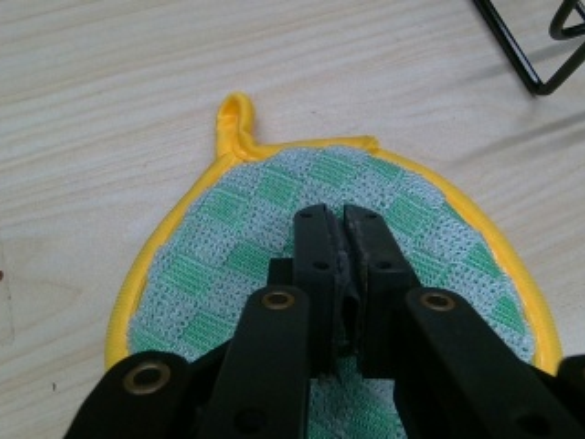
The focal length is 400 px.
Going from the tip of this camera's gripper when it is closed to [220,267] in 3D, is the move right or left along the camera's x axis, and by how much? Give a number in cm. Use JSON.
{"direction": "left", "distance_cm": 3.0}

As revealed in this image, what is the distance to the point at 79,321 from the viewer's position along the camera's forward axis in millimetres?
132

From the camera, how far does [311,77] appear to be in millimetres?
155

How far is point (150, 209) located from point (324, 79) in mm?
82

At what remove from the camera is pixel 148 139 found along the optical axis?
0.150m

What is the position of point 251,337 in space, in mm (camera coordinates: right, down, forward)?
(-6, 18, 61)

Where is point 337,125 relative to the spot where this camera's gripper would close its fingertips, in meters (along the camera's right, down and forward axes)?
(0.005, -0.043, 0.035)

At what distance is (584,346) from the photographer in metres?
0.122

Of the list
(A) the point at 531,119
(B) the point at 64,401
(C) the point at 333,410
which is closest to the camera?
(C) the point at 333,410

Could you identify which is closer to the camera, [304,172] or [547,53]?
[304,172]

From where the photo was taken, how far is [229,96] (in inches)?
5.96

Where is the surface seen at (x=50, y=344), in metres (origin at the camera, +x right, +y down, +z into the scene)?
(-0.079, 0.041, 0.130)

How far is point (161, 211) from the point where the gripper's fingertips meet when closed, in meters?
0.066

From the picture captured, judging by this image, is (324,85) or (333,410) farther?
(324,85)

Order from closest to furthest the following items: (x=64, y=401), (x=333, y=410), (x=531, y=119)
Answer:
(x=333, y=410)
(x=64, y=401)
(x=531, y=119)

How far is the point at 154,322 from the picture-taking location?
9.4cm

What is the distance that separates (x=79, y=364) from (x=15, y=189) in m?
0.069

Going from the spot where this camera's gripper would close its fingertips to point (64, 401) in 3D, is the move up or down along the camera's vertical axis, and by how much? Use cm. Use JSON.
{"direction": "down", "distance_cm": 4.9}

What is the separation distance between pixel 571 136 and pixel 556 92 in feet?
0.062

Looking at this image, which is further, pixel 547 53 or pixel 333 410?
pixel 547 53

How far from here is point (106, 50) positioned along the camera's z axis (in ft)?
0.534

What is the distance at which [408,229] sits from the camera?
0.312 ft

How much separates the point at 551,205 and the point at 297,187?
0.315ft

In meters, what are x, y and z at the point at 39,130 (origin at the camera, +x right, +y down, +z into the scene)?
(-0.097, -0.034, 0.153)

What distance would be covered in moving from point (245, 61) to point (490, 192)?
10.5cm

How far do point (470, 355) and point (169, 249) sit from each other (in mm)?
71

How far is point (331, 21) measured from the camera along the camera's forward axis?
0.162 m
